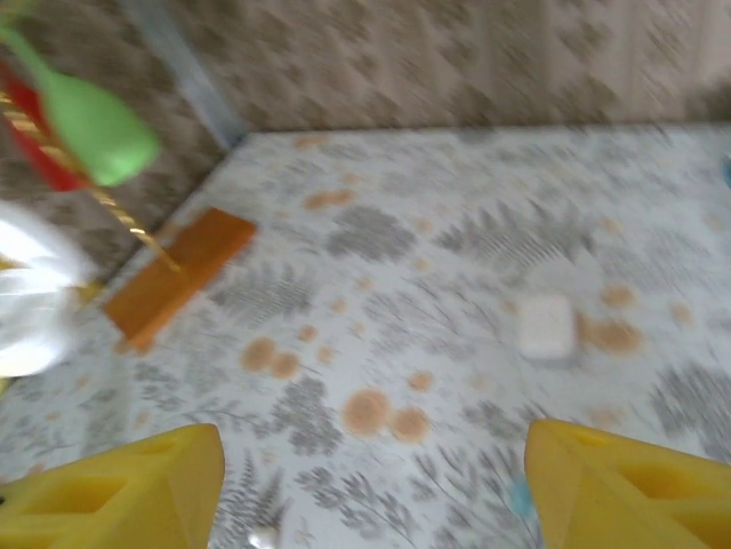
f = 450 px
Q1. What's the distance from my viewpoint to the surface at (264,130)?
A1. About 85.2 centimetres.

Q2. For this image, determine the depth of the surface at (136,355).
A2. About 54.0 centimetres.

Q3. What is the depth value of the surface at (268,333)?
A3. About 48.1 centimetres.

